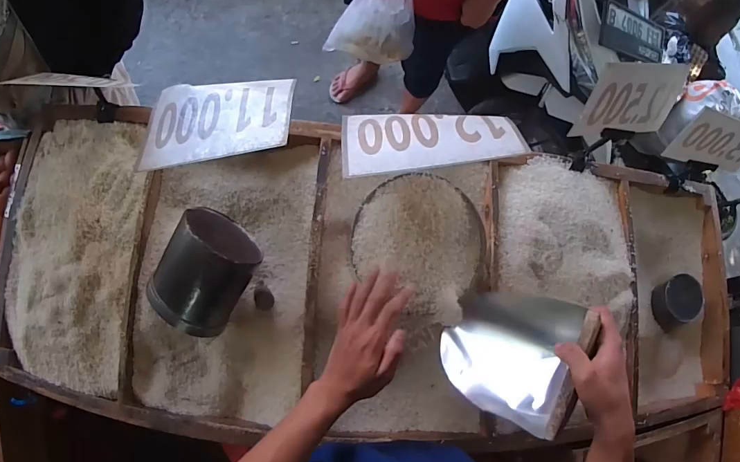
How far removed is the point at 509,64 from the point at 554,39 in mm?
214

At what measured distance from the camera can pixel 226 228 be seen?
630 millimetres

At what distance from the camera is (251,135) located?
0.495 meters

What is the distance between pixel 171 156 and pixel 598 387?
0.549m

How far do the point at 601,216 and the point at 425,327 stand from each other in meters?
0.400

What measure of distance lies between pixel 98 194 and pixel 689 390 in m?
1.248

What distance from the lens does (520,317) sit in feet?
1.559

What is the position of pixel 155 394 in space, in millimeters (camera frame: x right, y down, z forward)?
(-352, 266, 592)

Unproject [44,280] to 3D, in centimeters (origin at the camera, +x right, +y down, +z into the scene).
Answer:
(-55.7, 9.1, 56.2)

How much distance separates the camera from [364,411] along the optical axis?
0.658 meters

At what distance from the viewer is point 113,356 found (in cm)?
57.8

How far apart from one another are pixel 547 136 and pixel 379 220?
3.176 ft

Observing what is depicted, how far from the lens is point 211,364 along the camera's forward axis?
63.8 cm

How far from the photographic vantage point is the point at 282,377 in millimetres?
631

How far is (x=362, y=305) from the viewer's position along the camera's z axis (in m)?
0.499

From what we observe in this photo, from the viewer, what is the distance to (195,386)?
61.8 cm

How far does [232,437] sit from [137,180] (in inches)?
17.19

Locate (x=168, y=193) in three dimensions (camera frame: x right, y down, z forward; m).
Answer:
(-0.354, -0.060, 0.686)
